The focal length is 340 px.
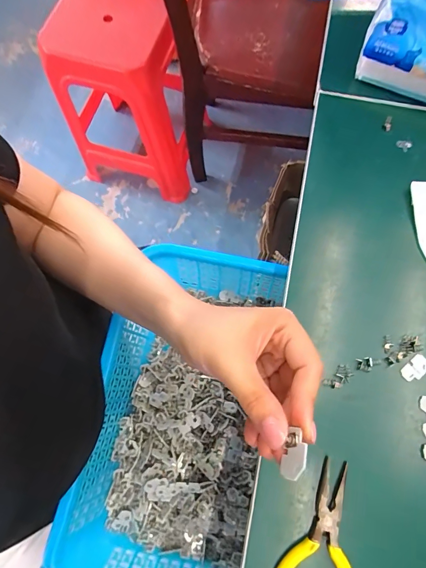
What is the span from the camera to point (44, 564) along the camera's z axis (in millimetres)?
314

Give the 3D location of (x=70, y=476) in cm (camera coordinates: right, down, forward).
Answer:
(-12.7, 17.4, 31.6)

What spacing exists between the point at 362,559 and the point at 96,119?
62.32 inches

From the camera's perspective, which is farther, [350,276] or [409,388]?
[350,276]

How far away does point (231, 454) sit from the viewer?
373 mm

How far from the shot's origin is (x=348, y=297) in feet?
1.034

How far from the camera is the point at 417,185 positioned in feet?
1.094

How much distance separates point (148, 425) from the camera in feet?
1.322

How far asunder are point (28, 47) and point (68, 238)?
1.690 meters

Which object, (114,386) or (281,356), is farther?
(114,386)

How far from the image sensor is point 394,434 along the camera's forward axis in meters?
0.270

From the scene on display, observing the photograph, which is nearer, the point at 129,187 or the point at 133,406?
the point at 133,406

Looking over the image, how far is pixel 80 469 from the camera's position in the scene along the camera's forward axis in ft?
1.057

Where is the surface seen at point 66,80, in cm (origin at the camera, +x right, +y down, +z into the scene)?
(-35.5, -49.8, 90.3)

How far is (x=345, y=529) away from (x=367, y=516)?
0.067ft

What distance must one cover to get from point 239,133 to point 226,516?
0.895 metres

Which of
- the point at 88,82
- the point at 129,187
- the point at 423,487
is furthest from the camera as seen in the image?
the point at 129,187

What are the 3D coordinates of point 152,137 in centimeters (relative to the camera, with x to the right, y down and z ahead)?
(-16.0, -39.5, 97.2)

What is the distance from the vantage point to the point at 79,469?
322mm

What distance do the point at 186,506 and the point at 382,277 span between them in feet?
1.043

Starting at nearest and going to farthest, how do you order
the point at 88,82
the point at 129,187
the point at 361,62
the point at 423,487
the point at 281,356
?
the point at 281,356
the point at 423,487
the point at 361,62
the point at 88,82
the point at 129,187

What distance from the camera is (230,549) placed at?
14.38 inches

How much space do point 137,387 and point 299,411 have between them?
0.267 m
